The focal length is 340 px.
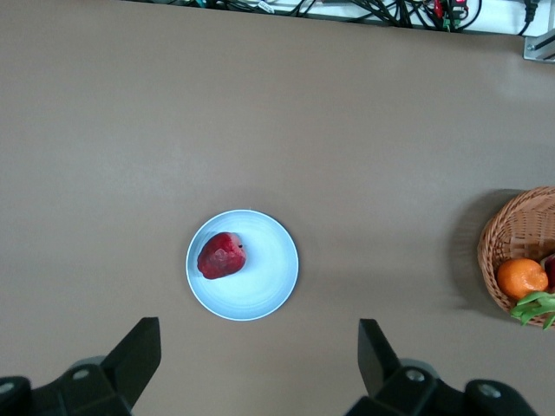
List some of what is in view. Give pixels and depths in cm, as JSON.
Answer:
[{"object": "blue plate", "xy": [251, 295], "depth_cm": 61.0}, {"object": "apple", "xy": [221, 256], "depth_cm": 54.3}]

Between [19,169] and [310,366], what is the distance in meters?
0.64

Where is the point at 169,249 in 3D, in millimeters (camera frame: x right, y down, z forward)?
(-202, 68, 611)

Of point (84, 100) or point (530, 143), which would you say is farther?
point (530, 143)

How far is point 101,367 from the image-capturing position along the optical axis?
0.11 meters

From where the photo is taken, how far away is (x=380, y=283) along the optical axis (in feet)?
2.07

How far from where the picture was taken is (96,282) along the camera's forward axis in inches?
23.85

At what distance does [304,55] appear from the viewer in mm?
617

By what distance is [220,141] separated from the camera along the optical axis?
61.2 cm

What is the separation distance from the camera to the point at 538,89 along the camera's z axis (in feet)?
2.10

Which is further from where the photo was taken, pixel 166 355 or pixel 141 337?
pixel 166 355

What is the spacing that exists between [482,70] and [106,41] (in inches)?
27.56

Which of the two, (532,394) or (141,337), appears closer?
(141,337)

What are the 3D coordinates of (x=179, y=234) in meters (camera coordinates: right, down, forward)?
(-0.183, 0.041, 0.612)

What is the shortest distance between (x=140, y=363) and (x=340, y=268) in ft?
1.73

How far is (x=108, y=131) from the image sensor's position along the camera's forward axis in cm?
60.2

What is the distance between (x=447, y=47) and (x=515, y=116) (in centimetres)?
18.6

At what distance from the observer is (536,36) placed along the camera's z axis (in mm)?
633
